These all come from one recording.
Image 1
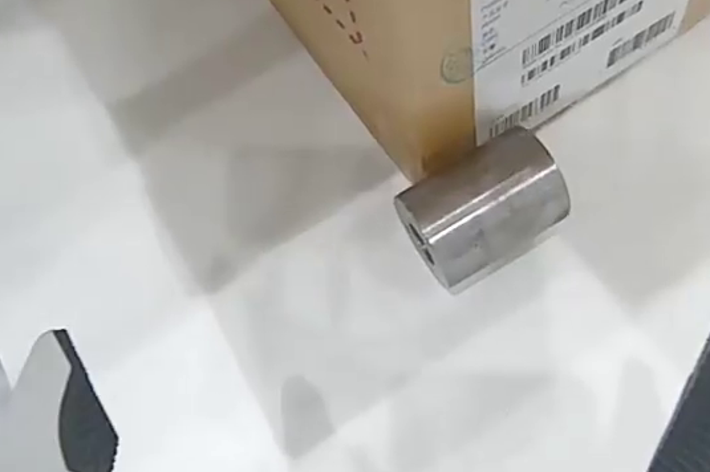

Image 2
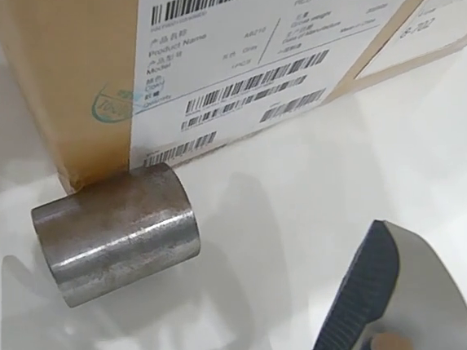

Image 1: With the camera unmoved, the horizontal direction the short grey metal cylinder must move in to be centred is left.
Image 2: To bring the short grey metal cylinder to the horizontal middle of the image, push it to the right.
